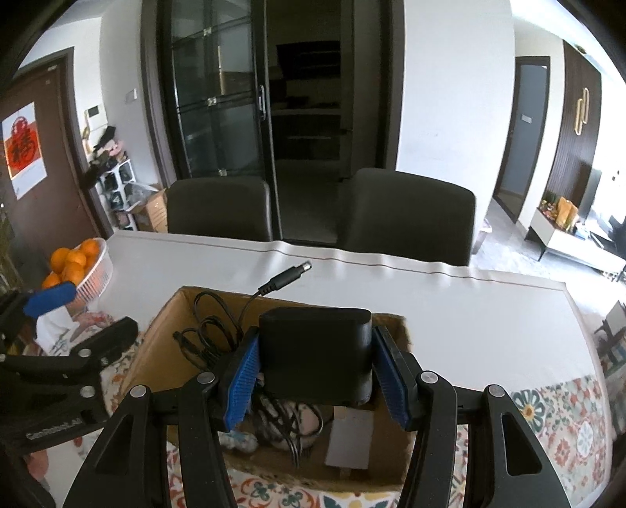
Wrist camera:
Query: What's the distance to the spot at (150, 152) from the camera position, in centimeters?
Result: ~127.8 cm.
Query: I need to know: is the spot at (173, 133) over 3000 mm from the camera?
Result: No.
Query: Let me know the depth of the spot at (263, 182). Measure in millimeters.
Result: ~549 mm.
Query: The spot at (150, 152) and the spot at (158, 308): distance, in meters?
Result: ~1.551 m.
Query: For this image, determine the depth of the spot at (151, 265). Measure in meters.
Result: ~0.495 m.
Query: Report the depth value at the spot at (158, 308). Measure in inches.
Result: ~15.6 in.
